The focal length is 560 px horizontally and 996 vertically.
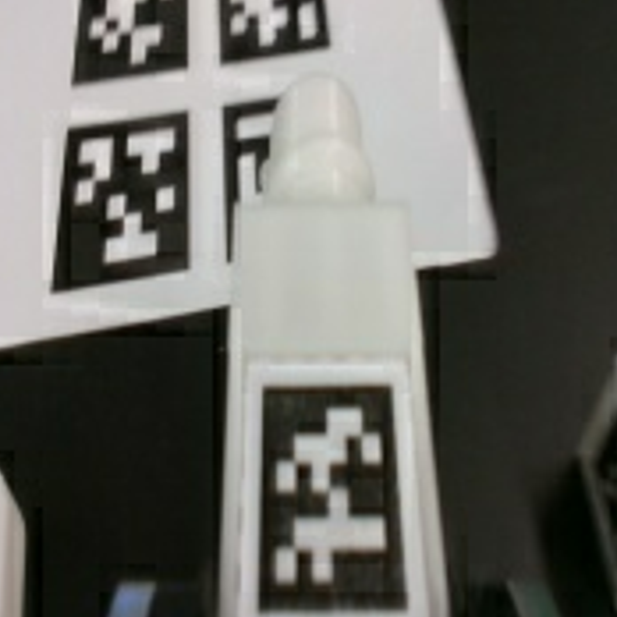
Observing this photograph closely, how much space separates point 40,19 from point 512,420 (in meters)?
0.221

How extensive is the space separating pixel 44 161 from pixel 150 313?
6.5cm

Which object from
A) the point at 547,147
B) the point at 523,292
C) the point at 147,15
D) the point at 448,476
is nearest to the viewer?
the point at 448,476

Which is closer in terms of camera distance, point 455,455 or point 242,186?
point 455,455

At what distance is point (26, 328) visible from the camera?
0.194 metres

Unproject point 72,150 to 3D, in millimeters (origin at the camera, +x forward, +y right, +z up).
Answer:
(224, -94, 35)

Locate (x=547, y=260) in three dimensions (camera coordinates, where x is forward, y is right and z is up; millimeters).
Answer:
(203, 86, 10)

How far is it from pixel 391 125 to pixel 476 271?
0.165 ft

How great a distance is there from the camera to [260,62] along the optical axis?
242 millimetres

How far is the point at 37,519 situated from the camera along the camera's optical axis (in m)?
0.169

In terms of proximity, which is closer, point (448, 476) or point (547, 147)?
point (448, 476)

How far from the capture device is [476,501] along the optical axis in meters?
0.170

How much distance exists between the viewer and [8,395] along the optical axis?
18.4cm

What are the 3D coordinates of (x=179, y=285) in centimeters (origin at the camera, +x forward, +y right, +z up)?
(20.0, -4.6, 0.5)

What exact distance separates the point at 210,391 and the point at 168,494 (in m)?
0.024

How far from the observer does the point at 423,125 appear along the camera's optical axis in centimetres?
22.7

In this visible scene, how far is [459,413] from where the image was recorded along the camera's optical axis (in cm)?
18.1

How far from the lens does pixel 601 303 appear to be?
196mm

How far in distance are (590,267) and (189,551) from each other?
0.487 feet

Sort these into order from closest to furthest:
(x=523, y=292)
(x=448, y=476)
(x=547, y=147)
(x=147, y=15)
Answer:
1. (x=448, y=476)
2. (x=523, y=292)
3. (x=547, y=147)
4. (x=147, y=15)

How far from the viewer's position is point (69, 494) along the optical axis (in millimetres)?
172
